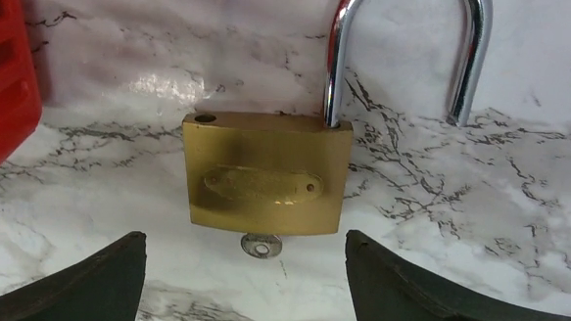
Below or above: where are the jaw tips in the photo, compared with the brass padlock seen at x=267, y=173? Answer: below
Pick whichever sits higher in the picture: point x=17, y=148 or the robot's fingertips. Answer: point x=17, y=148
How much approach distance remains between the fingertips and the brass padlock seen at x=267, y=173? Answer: 1.0 inches
